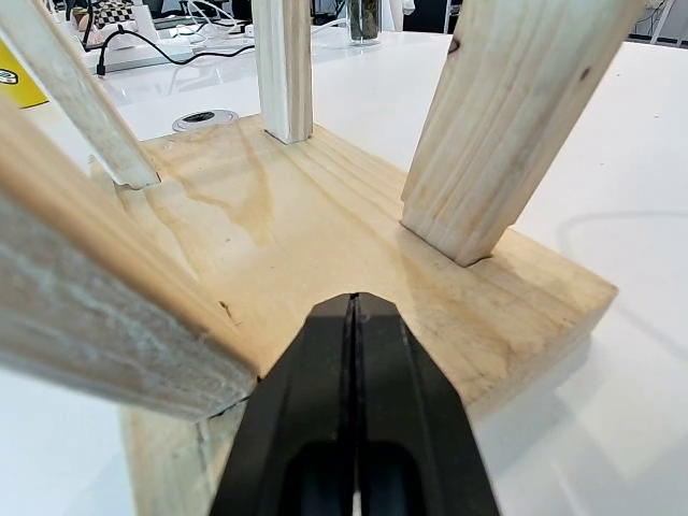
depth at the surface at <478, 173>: 10.7 cm.
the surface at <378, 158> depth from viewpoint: 19.7 cm.
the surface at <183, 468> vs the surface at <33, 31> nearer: The surface at <183, 468>.
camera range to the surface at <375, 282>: 12.3 cm.
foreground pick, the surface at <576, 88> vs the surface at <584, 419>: The surface at <576, 88>.
